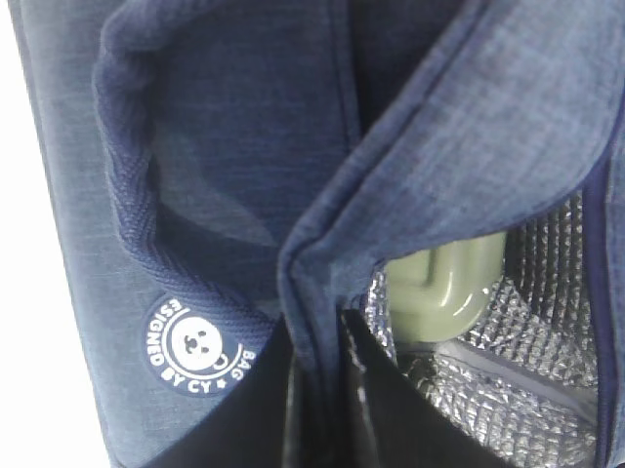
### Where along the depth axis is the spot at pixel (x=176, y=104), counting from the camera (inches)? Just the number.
5.1

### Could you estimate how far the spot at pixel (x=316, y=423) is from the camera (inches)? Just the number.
3.8

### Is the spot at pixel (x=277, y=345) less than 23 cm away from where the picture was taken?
Yes

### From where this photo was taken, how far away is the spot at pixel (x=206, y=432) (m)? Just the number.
0.068

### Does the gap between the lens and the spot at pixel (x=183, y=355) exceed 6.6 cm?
Yes

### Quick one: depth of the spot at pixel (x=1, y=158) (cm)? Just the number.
21.1

